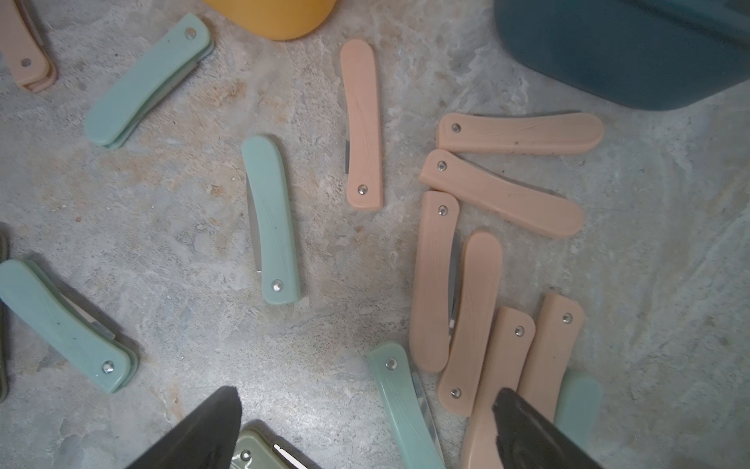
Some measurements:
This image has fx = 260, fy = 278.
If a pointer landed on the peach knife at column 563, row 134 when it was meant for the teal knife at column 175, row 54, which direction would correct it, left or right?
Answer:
left
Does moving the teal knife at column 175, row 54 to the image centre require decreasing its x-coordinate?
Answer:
no
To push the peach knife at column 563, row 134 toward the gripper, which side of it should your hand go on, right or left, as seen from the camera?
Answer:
right
